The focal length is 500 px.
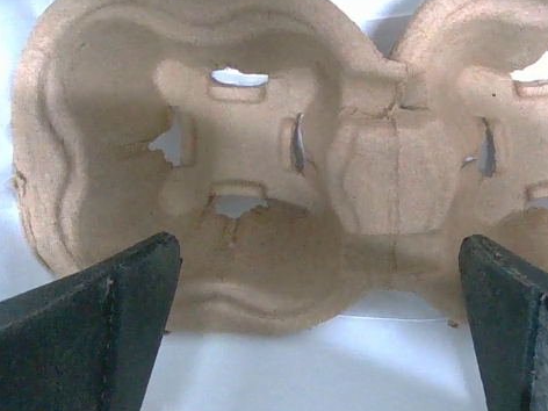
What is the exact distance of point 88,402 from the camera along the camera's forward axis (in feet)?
0.343

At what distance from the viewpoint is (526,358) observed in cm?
9.5

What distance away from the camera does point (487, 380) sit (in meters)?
0.120

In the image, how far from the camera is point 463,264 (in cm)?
14.7

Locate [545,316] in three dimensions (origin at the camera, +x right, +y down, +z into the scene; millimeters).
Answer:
(49, 20, 86)

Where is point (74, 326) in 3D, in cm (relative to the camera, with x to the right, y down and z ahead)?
(-3.6, 2.2, 9.8)

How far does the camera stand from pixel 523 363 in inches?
3.80

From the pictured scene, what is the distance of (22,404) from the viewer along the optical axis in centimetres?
8.4

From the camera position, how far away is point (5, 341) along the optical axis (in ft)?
0.262

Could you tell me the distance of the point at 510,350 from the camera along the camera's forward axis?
103 mm

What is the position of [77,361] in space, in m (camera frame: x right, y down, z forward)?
(-0.036, 0.029, 0.100)

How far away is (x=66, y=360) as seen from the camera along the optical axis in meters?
0.096
